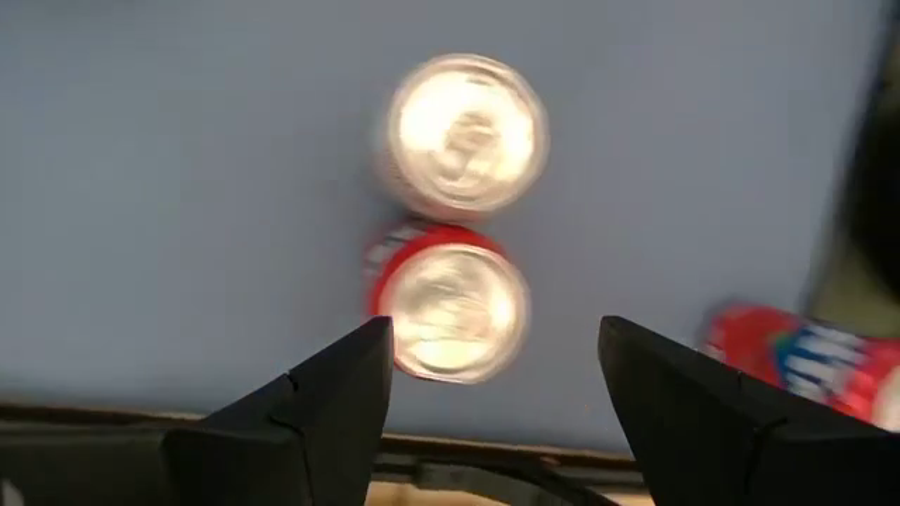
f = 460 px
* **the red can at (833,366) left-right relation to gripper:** right
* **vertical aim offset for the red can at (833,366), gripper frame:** down by 101 mm
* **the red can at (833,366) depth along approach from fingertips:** 139 mm
